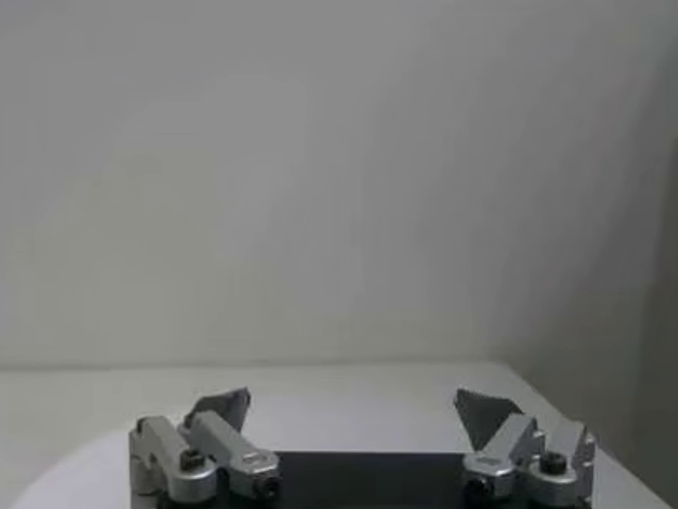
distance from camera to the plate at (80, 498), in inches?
approximately 12.5 inches
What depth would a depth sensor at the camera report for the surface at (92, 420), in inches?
approximately 18.7 inches
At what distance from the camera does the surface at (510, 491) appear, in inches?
approximately 5.7 inches
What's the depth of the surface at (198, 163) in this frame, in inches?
approximately 22.8 inches
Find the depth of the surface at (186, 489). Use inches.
approximately 5.3 inches
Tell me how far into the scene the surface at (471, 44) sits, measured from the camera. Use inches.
approximately 22.9 inches
